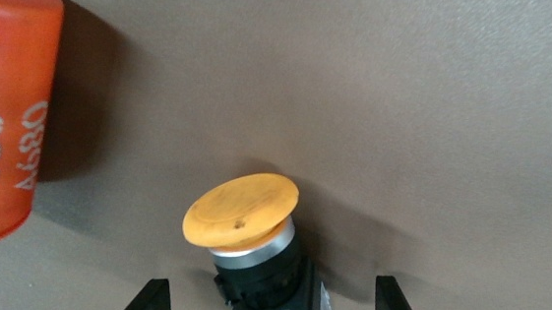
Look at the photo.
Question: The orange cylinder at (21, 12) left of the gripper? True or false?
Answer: true

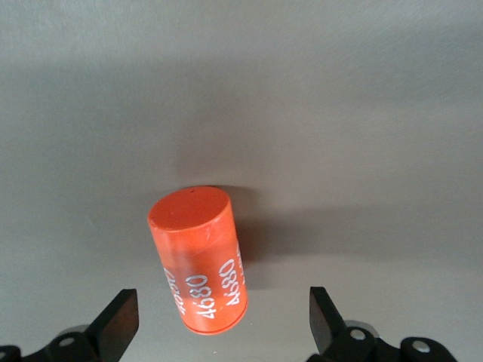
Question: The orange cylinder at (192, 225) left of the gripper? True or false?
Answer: true

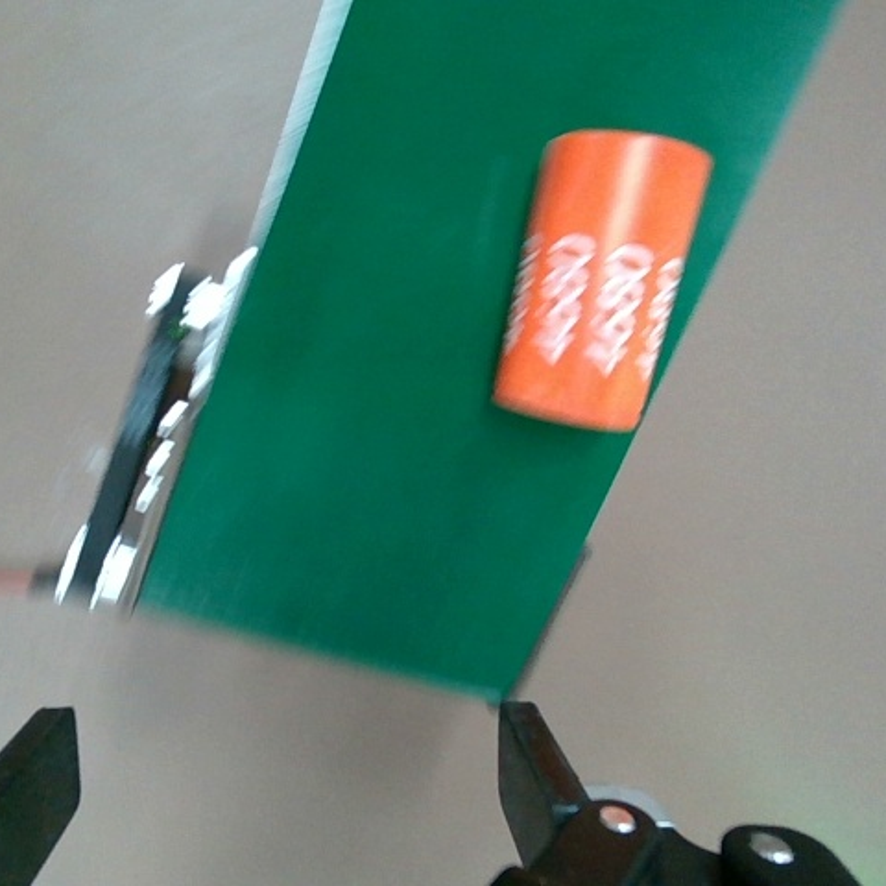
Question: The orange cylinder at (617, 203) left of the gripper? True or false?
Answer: false

